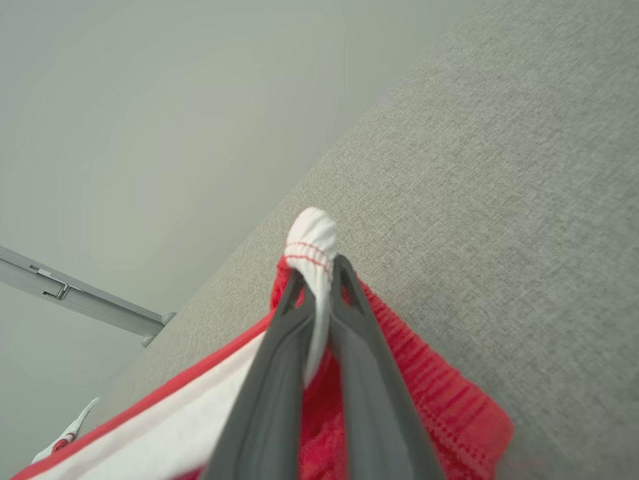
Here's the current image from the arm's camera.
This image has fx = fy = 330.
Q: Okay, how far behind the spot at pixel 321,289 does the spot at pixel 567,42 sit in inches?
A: 3.1 in
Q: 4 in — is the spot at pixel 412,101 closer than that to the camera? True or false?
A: false
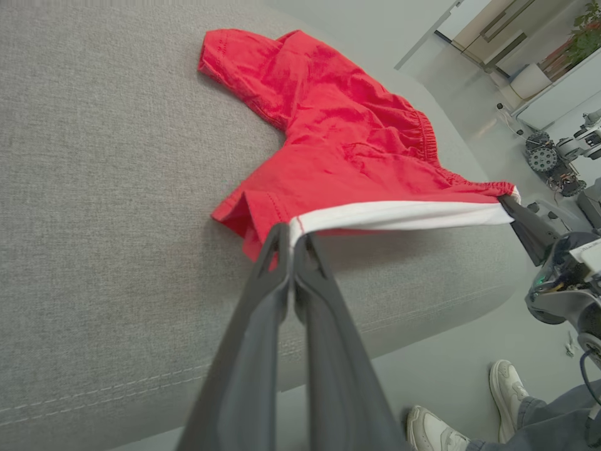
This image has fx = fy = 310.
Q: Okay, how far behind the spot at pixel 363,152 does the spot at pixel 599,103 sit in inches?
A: 97.0 in
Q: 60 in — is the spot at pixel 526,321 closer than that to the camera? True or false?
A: true
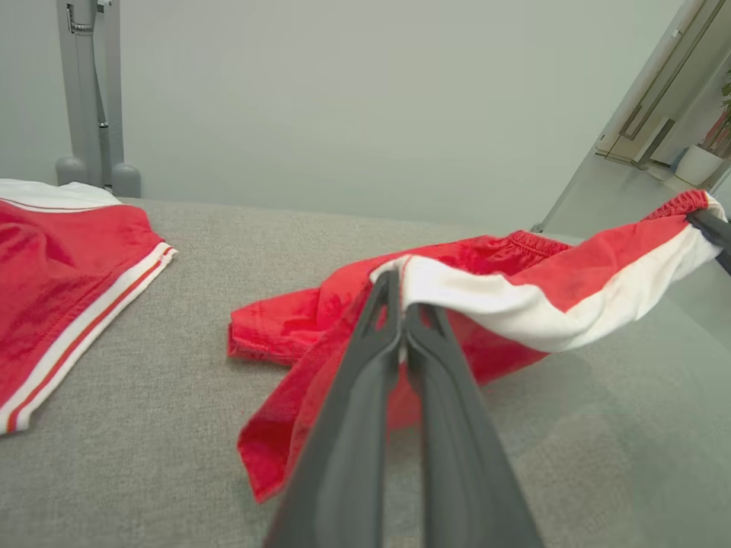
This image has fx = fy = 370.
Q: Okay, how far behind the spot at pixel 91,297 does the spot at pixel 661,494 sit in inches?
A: 1.3 in
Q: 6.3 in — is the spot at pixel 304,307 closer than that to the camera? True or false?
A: false
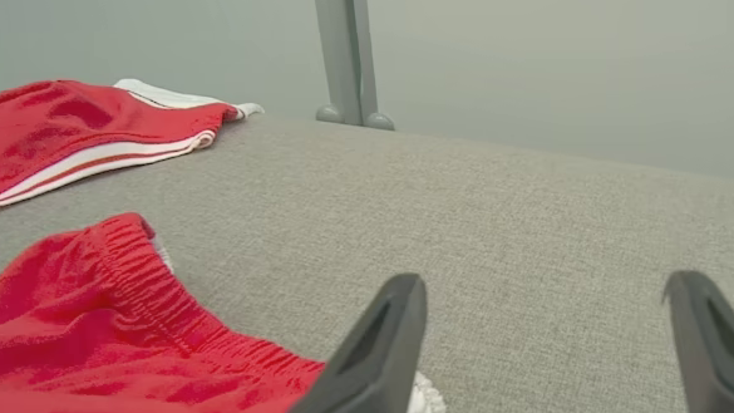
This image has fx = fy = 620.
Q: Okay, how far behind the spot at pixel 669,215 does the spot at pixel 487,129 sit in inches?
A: 17.3 in
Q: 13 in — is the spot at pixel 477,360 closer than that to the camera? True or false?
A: true
